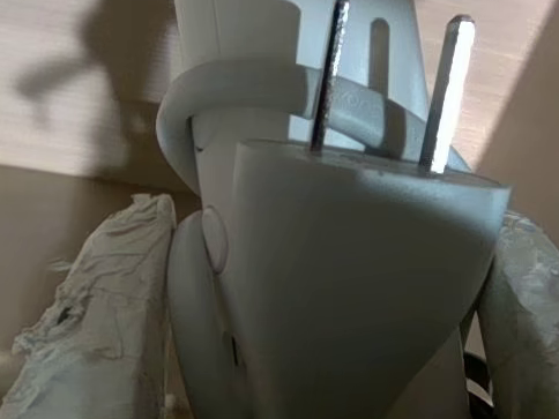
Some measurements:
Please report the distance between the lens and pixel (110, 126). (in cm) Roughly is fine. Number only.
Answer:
32
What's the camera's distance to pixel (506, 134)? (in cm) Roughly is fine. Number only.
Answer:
33
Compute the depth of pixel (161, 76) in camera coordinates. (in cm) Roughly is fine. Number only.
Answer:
31
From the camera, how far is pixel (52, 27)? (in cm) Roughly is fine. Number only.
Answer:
29
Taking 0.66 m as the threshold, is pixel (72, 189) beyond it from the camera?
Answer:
no
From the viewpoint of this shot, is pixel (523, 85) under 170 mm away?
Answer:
no
